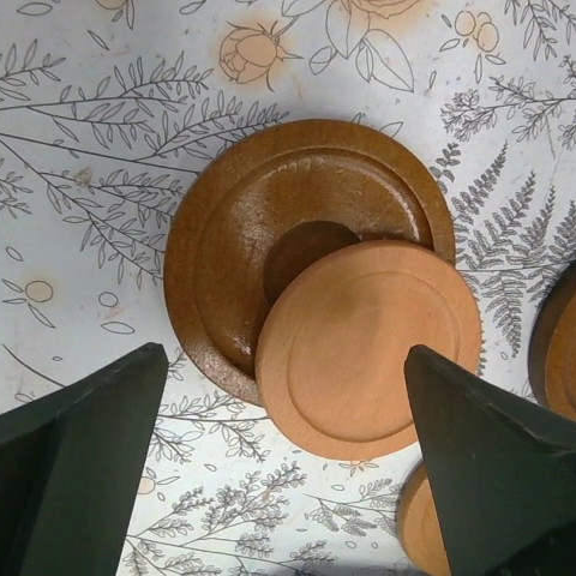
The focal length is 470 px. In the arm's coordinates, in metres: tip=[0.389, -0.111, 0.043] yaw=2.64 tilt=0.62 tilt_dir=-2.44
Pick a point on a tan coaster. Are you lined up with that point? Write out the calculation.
Tan coaster: at (369, 349)
Where the gripper would land if it went straight down: (272, 334)
Offset right in the image: about 0.037 m
Offset up in the image: about -0.009 m
Image right, in the arm's axes = (cos(yaw), sin(yaw)) = (cos(2.64), sin(2.64)) = (-0.877, 0.481)
Image up, in the arm's axes = (-sin(yaw), cos(yaw)) = (-0.481, -0.877)
Move = offset right * image right + offset up * image up = 0.037 * (-0.877, 0.481) + (-0.009) * (-0.481, -0.877) = (-0.028, 0.026) m
New position = tip + move = (0.389, -0.111) + (-0.028, 0.026) = (0.361, -0.085) m
Length of the move = sqrt((-0.028)^2 + 0.026^2) = 0.038 m
Lined up (within 0.02 m)? 0.038 >= 0.02, so no
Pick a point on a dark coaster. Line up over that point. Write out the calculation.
Dark coaster: at (227, 246)
Where the gripper would land if it went straight down: (272, 334)
Offset right in the image: about -0.013 m
Offset up in the image: about 0.030 m
Image right, in the arm's axes = (cos(yaw), sin(yaw)) = (cos(2.64), sin(2.64)) = (-0.877, 0.481)
Image up, in the arm's axes = (-sin(yaw), cos(yaw)) = (-0.481, -0.877)
Move = offset right * image right + offset up * image up = -0.013 * (-0.877, 0.481) + 0.030 * (-0.481, -0.877) = (-0.003, -0.033) m
New position = tip + move = (0.389, -0.111) + (-0.003, -0.033) = (0.386, -0.144) m
Length of the move = sqrt((-0.003)^2 + (-0.033)^2) = 0.033 m
Lined up already (within 0.02 m)? 0.033 >= 0.02, so no
